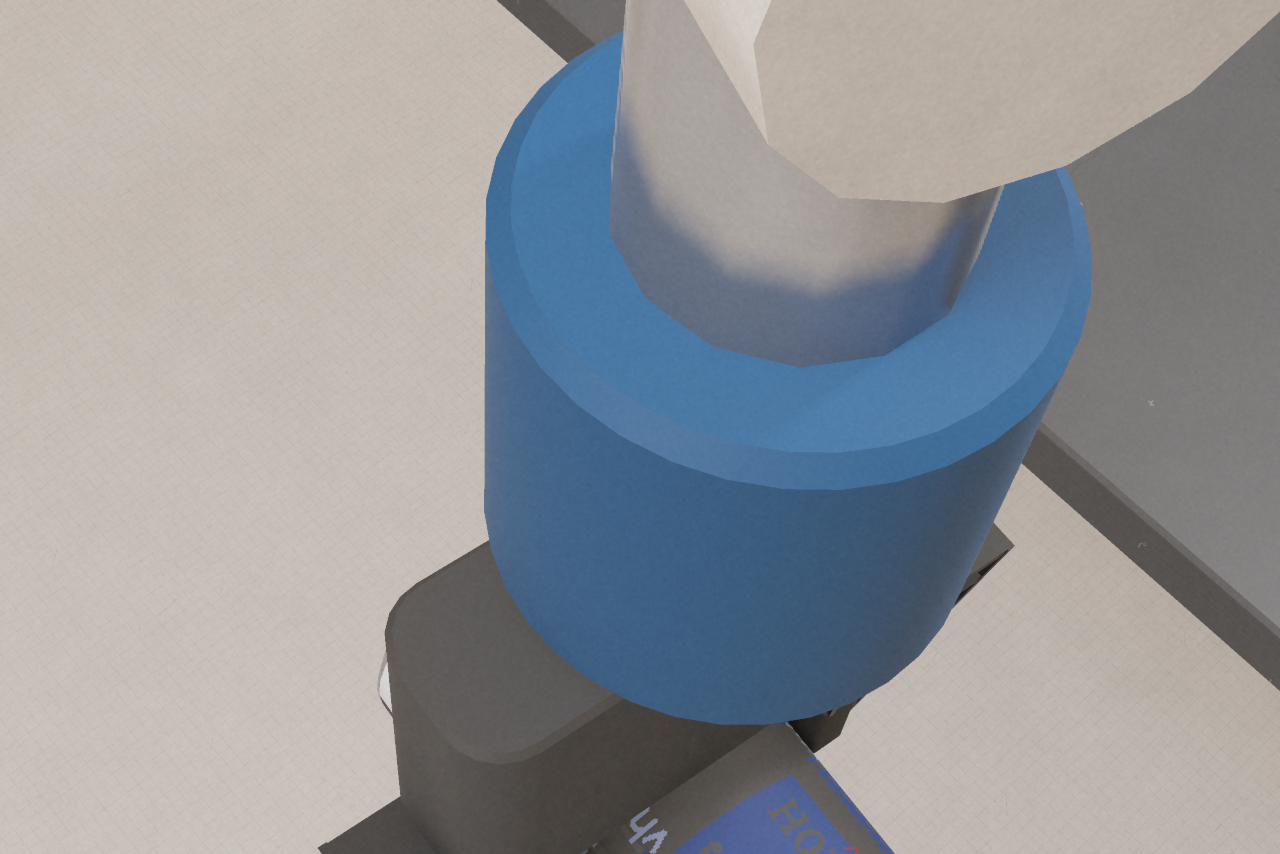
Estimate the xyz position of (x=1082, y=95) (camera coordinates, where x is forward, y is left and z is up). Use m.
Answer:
(0.169, -0.039, 0.029)

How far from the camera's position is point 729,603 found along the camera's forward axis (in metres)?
0.23

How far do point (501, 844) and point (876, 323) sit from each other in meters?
0.12

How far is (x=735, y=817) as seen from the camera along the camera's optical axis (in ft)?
1.19

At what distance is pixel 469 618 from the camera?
274 mm

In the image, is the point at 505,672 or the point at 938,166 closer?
the point at 938,166

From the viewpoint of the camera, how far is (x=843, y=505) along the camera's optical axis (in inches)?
8.39

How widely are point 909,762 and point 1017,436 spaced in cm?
138.1

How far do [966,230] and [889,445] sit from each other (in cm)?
2.5

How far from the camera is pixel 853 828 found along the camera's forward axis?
37.4 centimetres

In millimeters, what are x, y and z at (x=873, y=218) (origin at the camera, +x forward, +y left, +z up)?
(193, -24, 21)

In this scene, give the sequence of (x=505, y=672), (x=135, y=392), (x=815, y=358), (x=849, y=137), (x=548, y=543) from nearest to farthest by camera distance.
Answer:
1. (x=849, y=137)
2. (x=815, y=358)
3. (x=548, y=543)
4. (x=505, y=672)
5. (x=135, y=392)

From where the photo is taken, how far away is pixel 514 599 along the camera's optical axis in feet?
0.89

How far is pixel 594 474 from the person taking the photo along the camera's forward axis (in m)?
0.22

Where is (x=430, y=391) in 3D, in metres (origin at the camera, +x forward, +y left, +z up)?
(1.734, 0.191, 0.032)

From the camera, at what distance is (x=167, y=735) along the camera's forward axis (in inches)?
60.78

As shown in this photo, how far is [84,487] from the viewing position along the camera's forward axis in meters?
1.66

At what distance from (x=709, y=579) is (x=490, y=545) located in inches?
2.20

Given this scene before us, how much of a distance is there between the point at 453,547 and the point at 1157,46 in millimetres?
1502

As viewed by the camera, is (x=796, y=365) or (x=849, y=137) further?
(x=796, y=365)

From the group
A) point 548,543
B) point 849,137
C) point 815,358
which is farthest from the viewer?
point 548,543

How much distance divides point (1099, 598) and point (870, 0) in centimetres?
156.5

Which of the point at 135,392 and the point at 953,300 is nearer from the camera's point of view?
the point at 953,300
